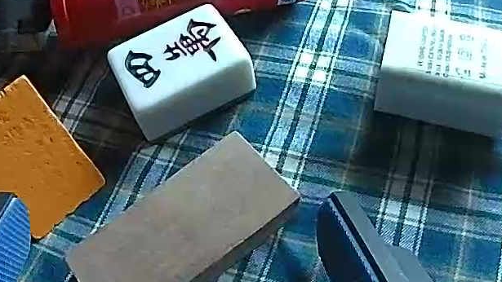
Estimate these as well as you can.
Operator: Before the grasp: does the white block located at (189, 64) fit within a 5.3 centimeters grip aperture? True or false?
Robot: true
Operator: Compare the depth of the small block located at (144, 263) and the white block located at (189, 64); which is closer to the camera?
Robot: the small block
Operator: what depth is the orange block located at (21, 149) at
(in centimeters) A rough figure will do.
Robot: 14 centimeters
